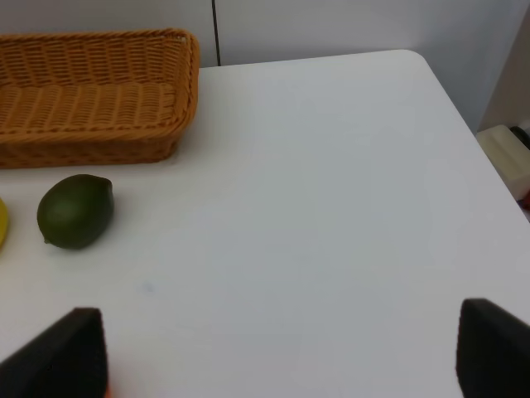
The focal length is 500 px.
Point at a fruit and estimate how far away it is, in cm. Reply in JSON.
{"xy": [76, 209], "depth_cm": 44.4}
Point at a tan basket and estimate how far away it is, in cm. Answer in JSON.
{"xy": [108, 97], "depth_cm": 62.8}
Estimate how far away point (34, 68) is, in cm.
63.3
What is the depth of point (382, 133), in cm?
57.6
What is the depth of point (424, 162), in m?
0.540
